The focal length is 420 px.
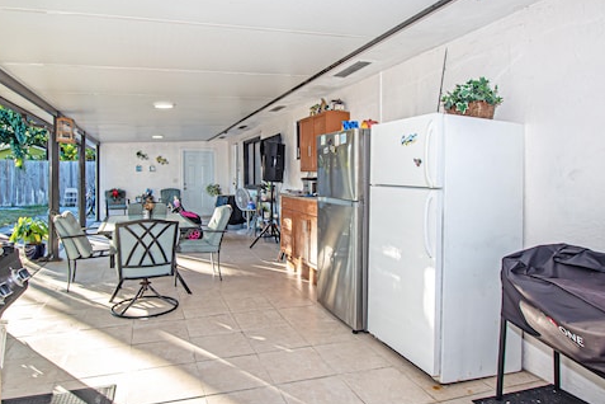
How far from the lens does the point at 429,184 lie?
2.65m

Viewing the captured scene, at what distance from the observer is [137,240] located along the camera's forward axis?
12.2ft

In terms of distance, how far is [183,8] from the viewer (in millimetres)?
2630

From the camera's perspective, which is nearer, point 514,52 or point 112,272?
point 514,52

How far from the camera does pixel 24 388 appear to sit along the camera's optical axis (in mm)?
2455

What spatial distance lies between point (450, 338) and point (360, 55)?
2419 millimetres

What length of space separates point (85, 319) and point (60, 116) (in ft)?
12.9

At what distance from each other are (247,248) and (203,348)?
424 cm

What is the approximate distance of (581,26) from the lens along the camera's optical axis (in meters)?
2.55

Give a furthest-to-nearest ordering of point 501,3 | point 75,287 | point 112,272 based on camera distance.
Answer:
point 112,272 > point 75,287 > point 501,3

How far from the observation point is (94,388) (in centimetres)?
248

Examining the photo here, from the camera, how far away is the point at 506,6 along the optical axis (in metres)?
2.84

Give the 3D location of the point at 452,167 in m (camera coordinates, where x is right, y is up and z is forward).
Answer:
(0.89, 0.21, 2.63)

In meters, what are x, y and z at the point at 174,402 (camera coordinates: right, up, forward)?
(-0.74, -1.15, 2.36)

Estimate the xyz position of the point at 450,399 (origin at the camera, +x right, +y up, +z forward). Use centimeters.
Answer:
(86, -116, 252)

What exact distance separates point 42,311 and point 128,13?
2.83m

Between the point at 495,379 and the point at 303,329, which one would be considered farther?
the point at 303,329

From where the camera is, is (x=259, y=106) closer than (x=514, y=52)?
No

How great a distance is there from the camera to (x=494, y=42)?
312 cm

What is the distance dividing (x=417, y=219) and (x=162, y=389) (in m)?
1.91

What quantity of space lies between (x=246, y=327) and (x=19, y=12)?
2800mm

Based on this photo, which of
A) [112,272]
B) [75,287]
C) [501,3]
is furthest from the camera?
[112,272]

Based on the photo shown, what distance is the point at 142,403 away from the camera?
2334 mm
